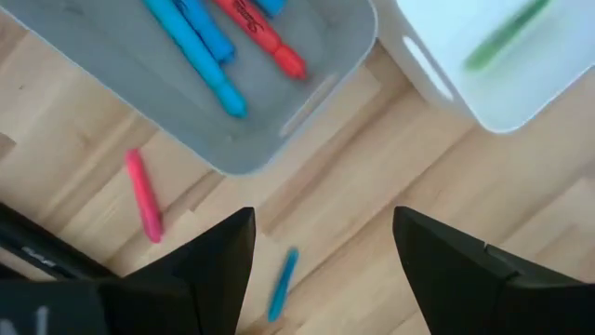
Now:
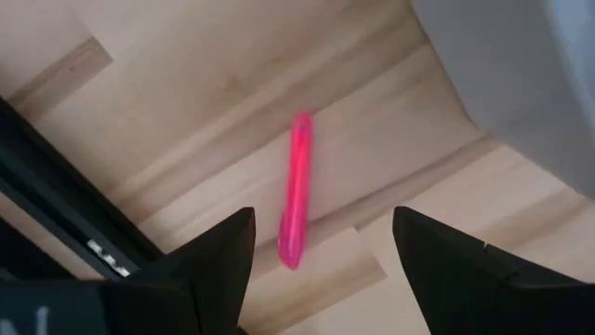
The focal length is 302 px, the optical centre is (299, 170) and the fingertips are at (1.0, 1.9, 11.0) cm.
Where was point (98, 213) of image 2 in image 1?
[28, 230]
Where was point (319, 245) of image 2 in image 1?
[173, 226]
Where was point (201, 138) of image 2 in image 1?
[81, 173]
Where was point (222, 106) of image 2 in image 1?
[86, 155]
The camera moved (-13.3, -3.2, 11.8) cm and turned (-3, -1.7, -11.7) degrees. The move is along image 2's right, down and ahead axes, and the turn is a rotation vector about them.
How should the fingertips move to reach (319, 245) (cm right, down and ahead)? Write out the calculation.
In image 1: (173, 226)
Lens distortion: small
With the camera's turn undone = (173, 226) rotated by (3, 1.7, 11.7) degrees = (177, 184)
Disparity in x = 177 − 319 = -142 px
Pixels from centre = 177 − 299 = -122 px
Depth = (focal length × move right − pixels from centre × move ahead) ÷ disparity = (302 × (-13.3) − (-122) × 11.8) ÷ (-142) = (-4016.6 − (-1439.6)) ÷ (-142) = -2577 ÷ (-142) = 18.1 cm
Right of the camera = (x − centre x) × depth ÷ focal length = (319 − 299) × 18.1 ÷ 302 = 1.2 cm
Down from the camera = (y − centre y) × depth ÷ focal length = (245 − 170) × 18.1 ÷ 302 = 4.5 cm
Offset = (right, down, depth) − fingertips = (1.2, 4.5, 18.1) − (1.0, 1.9, 11.0) = (0.2, 2.6, 7.1) cm
Between the fingers? no
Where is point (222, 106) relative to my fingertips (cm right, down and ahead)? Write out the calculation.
In image 1: (86, 155)
Lens distortion: small
With the camera's turn undone = (86, 155) rotated by (3, 1.7, 11.7) degrees = (106, 98)
Disparity in x = 106 − 222 = -116 px
Pixels from centre = 106 − 299 = -193 px
Depth = (focal length × move right − pixels from centre × move ahead) ÷ disparity = (302 × (-13.3) − (-193) × 11.8) ÷ (-116) = (-4016.6 − (-2277.4)) ÷ (-116) = -1739.2 ÷ (-116) = 15.0 cm
Right of the camera = (x − centre x) × depth ÷ focal length = (222 − 299) × 15.0 ÷ 302 = -3.8 cm
Down from the camera = (y − centre y) × depth ÷ focal length = (106 − 170) × 15.0 ÷ 302 = -3.2 cm
Offset = (right, down, depth) − fingertips = (-3.8, -3.2, 15.0) − (1.0, 1.9, 11.0) = (-4.8, -5.1, 4.0) cm
Between the fingers? no
